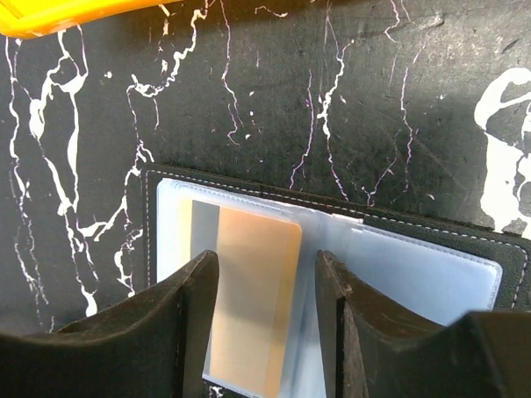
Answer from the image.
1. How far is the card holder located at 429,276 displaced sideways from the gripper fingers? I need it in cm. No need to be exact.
Right: 6cm
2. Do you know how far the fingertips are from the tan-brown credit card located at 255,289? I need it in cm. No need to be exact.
2cm
